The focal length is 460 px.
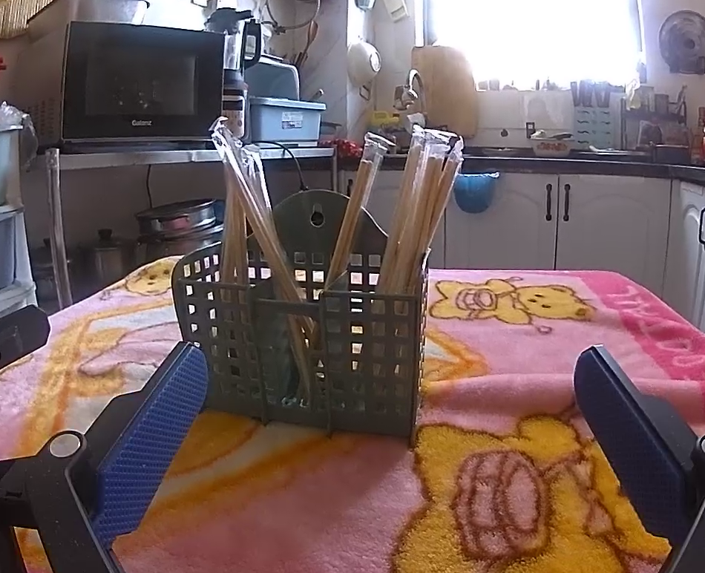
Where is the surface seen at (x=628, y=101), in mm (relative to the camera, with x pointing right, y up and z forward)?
(1183, 765, 1572)

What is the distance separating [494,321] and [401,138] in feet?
5.17

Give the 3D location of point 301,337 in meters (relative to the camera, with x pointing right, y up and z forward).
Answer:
(-0.034, -0.034, 0.302)

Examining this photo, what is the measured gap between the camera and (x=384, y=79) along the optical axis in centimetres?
210.9

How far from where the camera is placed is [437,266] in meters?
1.68

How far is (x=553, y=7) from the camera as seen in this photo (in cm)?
176.0

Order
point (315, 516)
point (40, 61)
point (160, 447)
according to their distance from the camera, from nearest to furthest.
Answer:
1. point (160, 447)
2. point (315, 516)
3. point (40, 61)

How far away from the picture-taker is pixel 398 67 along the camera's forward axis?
2072 millimetres

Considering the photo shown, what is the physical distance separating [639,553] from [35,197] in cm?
130.1

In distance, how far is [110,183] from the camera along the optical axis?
1241mm

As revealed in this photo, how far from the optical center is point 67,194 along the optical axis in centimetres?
110.4

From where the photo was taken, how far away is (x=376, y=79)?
6.975 feet

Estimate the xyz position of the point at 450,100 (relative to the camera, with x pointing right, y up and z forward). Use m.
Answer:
(0.456, 0.872, 1.988)

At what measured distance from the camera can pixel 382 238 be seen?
33.9cm

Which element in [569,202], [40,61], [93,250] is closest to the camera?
[40,61]

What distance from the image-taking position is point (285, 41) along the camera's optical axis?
1869mm

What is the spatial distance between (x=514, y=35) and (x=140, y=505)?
235.9 cm

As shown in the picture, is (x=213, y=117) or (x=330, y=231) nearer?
(x=330, y=231)

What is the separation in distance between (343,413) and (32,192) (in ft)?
3.50

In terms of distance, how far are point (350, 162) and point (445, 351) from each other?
1393mm

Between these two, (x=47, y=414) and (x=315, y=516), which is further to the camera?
(x=47, y=414)

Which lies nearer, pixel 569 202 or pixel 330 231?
pixel 330 231

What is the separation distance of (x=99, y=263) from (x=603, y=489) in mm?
1222
